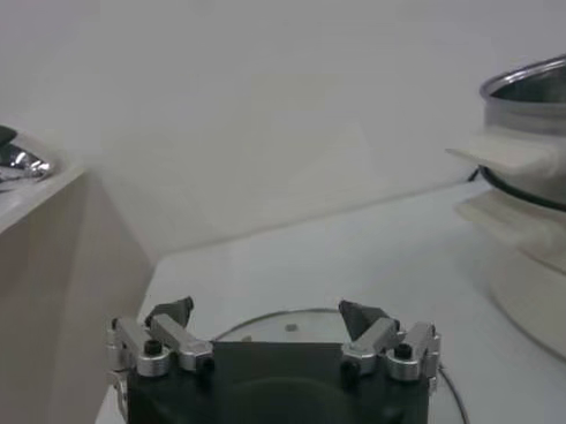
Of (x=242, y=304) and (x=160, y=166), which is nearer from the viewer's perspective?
(x=242, y=304)

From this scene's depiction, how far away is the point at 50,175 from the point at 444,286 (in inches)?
23.23

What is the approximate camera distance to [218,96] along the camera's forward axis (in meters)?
0.61

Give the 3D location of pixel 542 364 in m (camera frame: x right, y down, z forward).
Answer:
(0.223, 0.132, 0.343)

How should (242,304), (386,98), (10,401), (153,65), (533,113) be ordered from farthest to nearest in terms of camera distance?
1. (10,401)
2. (386,98)
3. (153,65)
4. (242,304)
5. (533,113)

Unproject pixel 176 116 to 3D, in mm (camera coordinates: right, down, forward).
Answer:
(-177, -158, 618)

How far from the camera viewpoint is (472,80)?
2.126 ft

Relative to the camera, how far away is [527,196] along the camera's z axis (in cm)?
30.5

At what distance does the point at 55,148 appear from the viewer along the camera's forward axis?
0.62 metres

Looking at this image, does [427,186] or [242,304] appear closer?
[242,304]

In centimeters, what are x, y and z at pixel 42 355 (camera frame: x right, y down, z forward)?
(-51.1, 30.4, 75.8)

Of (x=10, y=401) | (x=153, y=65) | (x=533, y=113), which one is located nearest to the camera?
(x=533, y=113)

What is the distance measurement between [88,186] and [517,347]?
0.65 meters

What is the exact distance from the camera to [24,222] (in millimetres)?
654

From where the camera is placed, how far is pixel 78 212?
65.9 centimetres

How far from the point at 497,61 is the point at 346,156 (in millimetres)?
281

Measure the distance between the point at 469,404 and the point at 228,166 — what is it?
0.48 meters

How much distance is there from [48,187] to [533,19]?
0.77 meters

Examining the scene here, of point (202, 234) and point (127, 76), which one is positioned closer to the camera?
point (127, 76)

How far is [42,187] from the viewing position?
1.673 feet

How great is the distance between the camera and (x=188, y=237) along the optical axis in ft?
2.28

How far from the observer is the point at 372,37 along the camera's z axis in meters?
0.61

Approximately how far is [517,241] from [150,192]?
1.813 feet
